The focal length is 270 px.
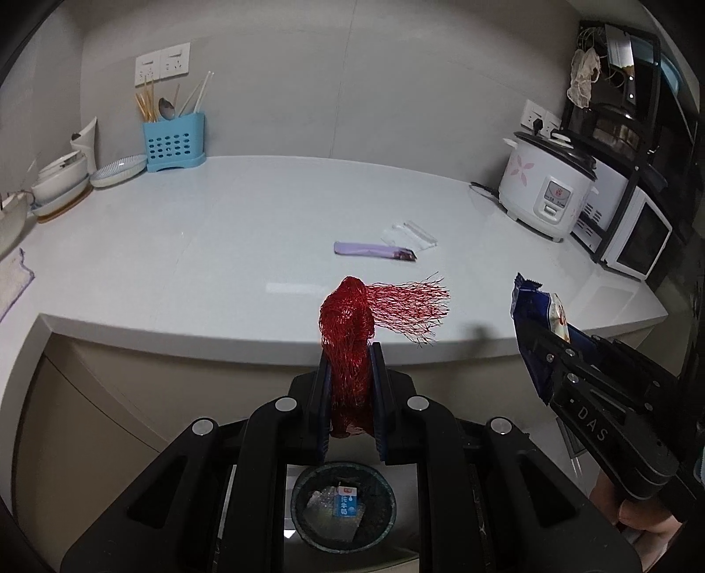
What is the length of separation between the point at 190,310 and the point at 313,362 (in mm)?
128

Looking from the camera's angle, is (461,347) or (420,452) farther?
(461,347)

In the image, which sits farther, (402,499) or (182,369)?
(402,499)

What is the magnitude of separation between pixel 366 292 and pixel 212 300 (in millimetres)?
177

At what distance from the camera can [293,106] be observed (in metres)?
0.519

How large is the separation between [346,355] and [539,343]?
11.8 centimetres

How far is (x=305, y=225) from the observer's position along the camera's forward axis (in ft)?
1.182

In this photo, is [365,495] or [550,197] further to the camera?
[365,495]

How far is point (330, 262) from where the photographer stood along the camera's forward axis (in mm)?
307

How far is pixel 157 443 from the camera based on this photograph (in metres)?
0.468

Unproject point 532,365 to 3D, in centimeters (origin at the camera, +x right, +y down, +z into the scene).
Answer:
(11.7, 4.9, 14.0)

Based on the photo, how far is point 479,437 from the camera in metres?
0.065

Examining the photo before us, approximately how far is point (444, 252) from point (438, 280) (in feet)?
0.231

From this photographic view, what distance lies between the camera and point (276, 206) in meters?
0.393

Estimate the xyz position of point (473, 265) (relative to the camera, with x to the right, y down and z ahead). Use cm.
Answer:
(17.4, -3.4, 35.3)

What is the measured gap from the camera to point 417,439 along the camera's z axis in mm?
66

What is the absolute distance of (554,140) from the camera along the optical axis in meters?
0.441

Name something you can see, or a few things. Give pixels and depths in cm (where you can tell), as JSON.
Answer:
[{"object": "tabletop", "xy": [265, 212], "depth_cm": 37.5}, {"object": "bin", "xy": [344, 507], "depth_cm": 64.6}, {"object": "bunched red plastic net", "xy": [353, 326]}]
